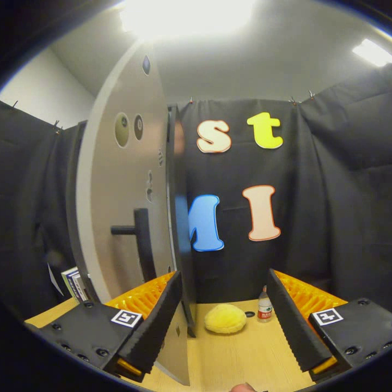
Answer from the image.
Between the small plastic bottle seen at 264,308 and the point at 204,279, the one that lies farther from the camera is the point at 204,279.
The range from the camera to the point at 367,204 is 19.4 inches.
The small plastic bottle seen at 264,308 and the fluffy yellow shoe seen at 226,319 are 6.2 inches apart.
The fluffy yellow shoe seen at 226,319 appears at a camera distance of 19.8 inches.
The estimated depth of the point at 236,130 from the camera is 37.6 inches.
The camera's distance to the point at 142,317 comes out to 3.0 inches.
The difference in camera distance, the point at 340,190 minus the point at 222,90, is -19.9 inches.
